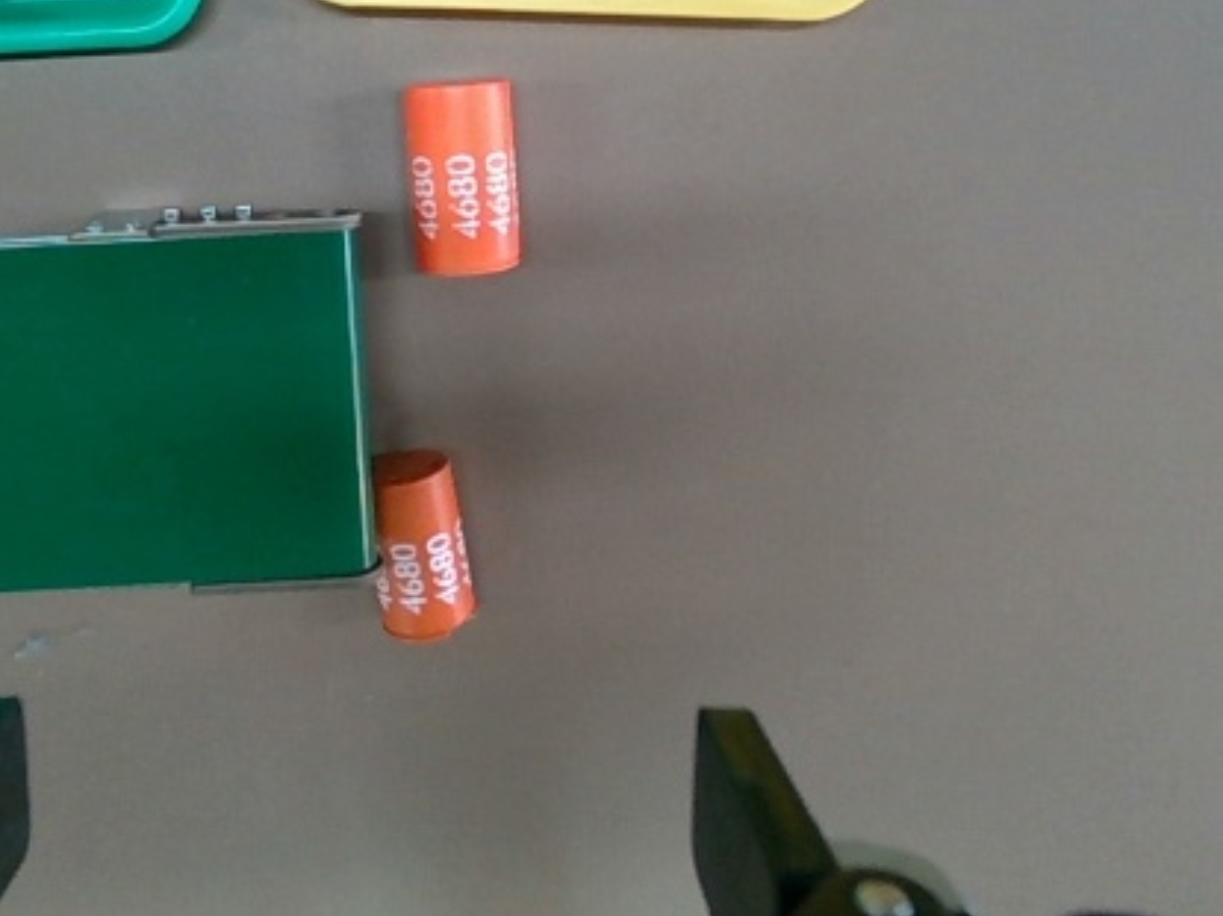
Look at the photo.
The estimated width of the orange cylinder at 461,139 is 4.5 cm.
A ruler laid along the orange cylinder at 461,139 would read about 8.0 cm.
